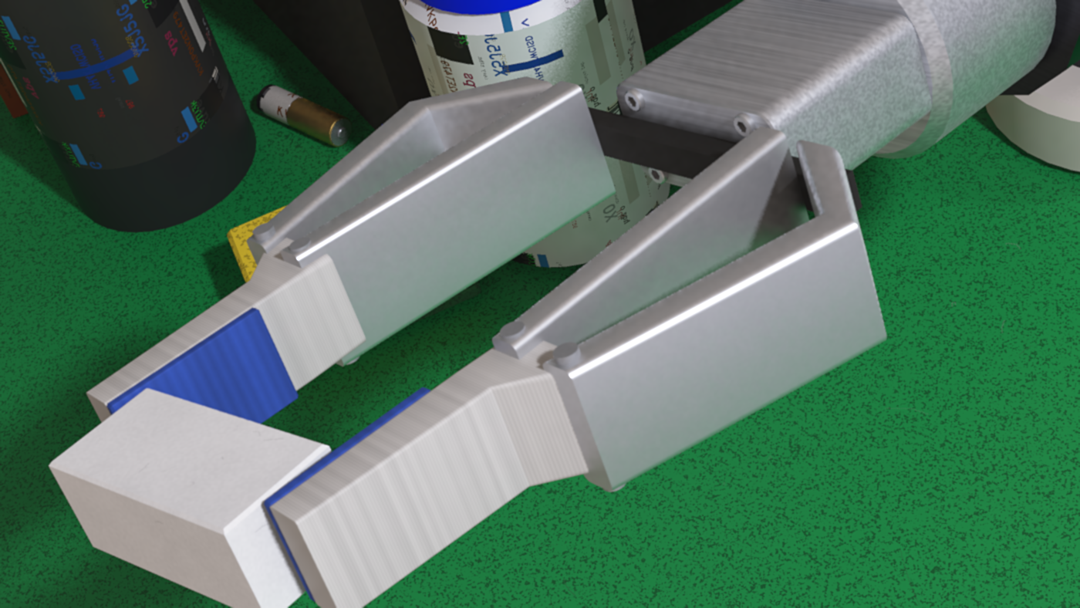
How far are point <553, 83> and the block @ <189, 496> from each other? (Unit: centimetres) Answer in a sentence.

My estimate is 40.7 cm.

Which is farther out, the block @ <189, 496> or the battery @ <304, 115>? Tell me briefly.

The battery.

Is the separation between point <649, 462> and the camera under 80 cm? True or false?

True

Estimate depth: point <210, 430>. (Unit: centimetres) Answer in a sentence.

The camera is 34.2 cm from point <210, 430>.

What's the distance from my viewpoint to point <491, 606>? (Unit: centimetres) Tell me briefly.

Maybe 68.3 cm.

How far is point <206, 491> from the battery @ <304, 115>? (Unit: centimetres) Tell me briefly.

approx 55.9 cm

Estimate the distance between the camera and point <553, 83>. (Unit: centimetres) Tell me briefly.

Around 71.0 cm.

